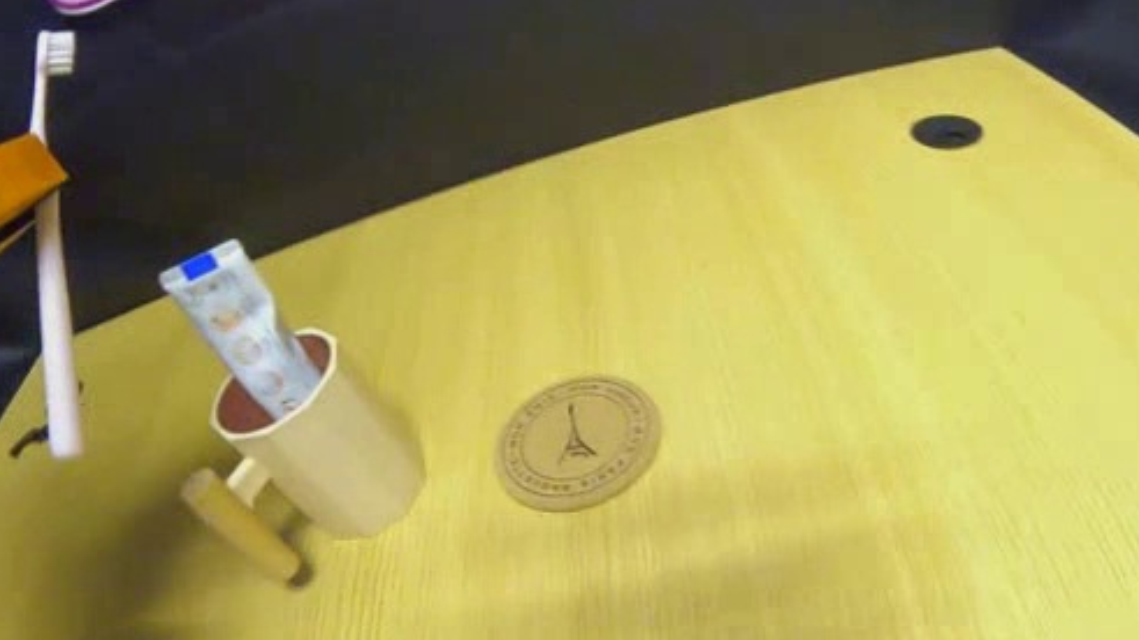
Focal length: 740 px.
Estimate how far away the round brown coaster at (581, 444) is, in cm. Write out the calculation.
Physical size ≈ 9.0 cm
Edges: (497, 465), (659, 424)
Apparent size = √((659 - 497)² + (465 - 424)²) = 167 px
Depth = focal length × physical size / apparent size = 740 × 9.0 / 167 = 39.9 cm
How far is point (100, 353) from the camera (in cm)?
68.9
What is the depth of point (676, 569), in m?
0.311
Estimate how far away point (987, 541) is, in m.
0.258
